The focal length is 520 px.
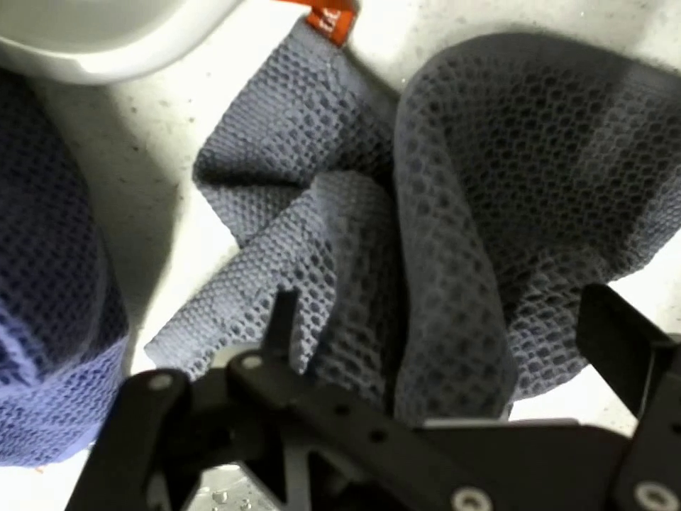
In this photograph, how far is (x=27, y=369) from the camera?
0.144m

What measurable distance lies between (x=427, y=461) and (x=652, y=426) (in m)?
0.038

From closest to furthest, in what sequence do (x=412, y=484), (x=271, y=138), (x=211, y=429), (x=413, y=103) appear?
(x=412, y=484)
(x=211, y=429)
(x=413, y=103)
(x=271, y=138)

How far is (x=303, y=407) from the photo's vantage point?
0.300 feet

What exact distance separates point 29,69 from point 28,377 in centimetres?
8.9

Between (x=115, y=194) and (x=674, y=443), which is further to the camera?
(x=115, y=194)

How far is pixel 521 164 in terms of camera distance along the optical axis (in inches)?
7.24

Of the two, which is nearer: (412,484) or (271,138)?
(412,484)

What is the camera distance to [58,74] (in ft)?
0.500

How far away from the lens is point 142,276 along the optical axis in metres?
0.224

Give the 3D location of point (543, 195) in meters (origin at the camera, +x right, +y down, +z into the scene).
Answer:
(0.075, -0.022, 0.190)

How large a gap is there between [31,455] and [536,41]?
32.0cm

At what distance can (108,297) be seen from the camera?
7.80 inches

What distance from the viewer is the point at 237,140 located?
0.182 metres

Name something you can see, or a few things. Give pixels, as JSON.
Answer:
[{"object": "charcoal waffle-weave cloth", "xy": [429, 213]}]

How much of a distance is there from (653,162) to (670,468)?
146mm

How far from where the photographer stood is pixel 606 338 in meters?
0.140

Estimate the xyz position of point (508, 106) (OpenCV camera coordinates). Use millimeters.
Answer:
(57, -50, 173)
